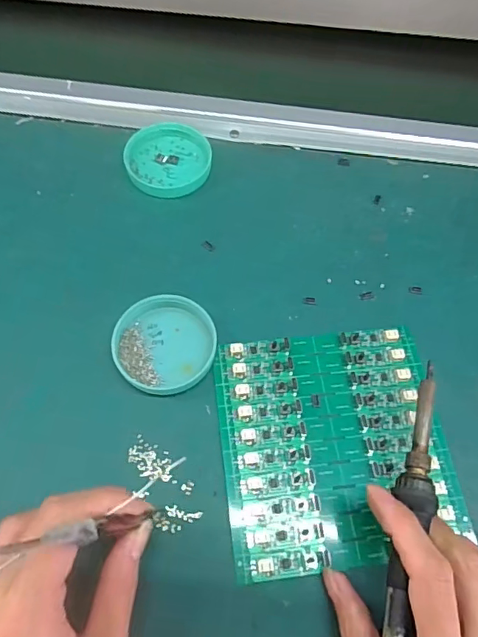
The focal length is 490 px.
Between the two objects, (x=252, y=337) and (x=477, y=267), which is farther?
(x=477, y=267)

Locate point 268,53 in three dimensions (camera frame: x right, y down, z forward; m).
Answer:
(0.032, -0.287, 0.531)

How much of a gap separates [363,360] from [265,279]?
88 millimetres

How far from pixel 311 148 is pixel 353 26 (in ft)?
0.619

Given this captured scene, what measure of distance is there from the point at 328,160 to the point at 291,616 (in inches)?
12.78

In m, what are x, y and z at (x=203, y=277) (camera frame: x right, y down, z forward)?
(-0.026, -0.029, 0.351)

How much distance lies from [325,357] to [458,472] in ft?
0.342

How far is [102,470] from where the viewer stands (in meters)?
0.289

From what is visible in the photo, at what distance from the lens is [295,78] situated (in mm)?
545

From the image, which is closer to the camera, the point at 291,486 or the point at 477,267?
the point at 291,486

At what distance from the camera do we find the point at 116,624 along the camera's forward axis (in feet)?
0.711

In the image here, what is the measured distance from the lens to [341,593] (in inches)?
9.86

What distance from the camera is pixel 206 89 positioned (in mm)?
542

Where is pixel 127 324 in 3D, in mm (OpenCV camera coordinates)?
(-73, 4, 320)

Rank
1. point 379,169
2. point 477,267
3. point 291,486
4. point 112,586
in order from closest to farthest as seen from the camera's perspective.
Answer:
point 112,586, point 291,486, point 477,267, point 379,169

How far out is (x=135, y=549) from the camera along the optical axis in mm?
235

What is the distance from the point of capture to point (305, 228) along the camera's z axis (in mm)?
371

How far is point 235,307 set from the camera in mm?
341

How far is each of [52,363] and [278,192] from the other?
0.209 metres

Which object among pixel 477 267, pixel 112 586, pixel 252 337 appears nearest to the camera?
pixel 112 586

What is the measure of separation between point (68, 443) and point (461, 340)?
0.264m

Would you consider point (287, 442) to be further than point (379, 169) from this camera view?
No

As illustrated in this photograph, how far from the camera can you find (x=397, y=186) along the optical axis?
0.394 meters
